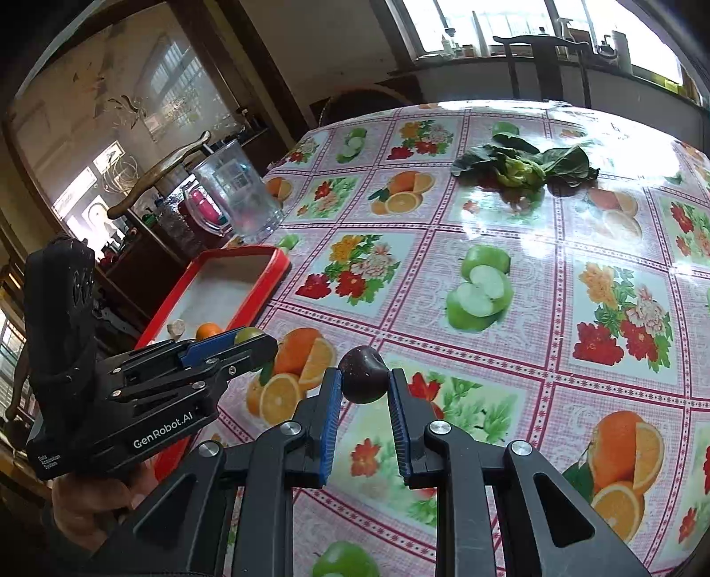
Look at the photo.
- dist the surface at (578, 404) to the dark plum at pixel (362, 375), in centimetres? If something is missing from the image, reply 'unknown'.
- About 13.1 cm
- Work out how far the surface at (371, 449) is from the camera's viewpoint. (in centimetres)
- About 15.1 cm
